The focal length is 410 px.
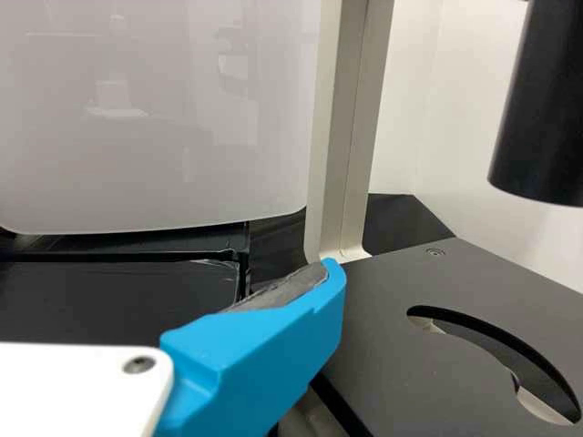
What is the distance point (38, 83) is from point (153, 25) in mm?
95

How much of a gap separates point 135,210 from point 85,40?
0.469ft

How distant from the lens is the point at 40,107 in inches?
12.39

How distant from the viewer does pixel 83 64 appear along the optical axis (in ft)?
1.013

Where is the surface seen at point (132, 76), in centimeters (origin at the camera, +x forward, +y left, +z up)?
(32.1, 12.3, 11.0)

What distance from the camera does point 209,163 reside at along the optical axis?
0.369m

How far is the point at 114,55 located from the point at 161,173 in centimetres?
10.0

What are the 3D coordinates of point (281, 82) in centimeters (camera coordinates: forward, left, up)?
(34.9, 0.8, 11.5)

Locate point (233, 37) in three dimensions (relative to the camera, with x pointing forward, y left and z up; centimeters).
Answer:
(32.5, 4.5, 14.2)

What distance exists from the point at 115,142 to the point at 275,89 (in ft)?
0.461

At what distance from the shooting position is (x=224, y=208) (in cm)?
39.3

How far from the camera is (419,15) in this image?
0.660 metres

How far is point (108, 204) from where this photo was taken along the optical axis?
36.5 cm

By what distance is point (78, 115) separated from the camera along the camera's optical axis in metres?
0.324

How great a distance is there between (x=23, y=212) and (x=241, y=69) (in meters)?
0.220

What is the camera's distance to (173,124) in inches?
13.61

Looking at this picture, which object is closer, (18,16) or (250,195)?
(18,16)

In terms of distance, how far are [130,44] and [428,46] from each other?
1.715ft

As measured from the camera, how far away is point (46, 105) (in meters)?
0.315
